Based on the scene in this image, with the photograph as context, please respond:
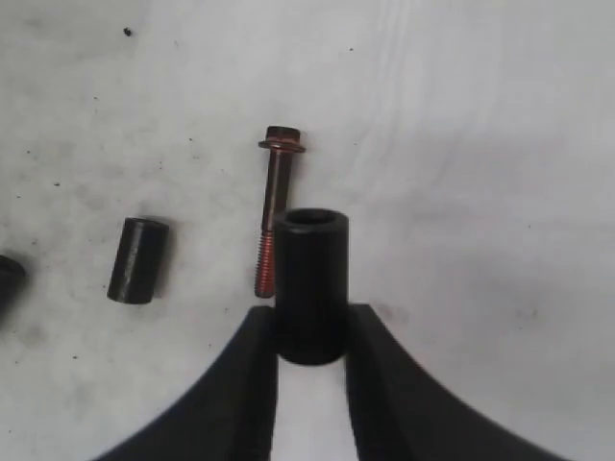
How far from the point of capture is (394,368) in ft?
0.28

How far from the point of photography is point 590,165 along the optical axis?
8.65 inches

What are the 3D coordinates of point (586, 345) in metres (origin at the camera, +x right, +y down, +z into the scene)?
(0.128, 0.062, 0.219)

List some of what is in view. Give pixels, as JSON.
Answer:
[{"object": "bolt", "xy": [276, 211]}]

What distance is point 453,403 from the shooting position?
7.5 centimetres

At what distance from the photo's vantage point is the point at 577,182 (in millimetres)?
219

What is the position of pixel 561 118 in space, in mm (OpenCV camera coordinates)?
(117, -42, 219)

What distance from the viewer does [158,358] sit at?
206 mm

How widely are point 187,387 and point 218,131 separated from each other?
11.3 centimetres

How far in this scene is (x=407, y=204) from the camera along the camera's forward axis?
0.701ft

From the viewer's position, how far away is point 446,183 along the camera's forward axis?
21.5cm

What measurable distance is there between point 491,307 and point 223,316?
121 mm

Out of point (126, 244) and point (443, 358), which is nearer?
point (126, 244)

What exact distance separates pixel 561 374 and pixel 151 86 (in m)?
0.23

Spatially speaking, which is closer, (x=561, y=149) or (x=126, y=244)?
(x=126, y=244)

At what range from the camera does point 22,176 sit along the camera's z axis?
203 mm

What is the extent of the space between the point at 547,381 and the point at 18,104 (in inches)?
10.40
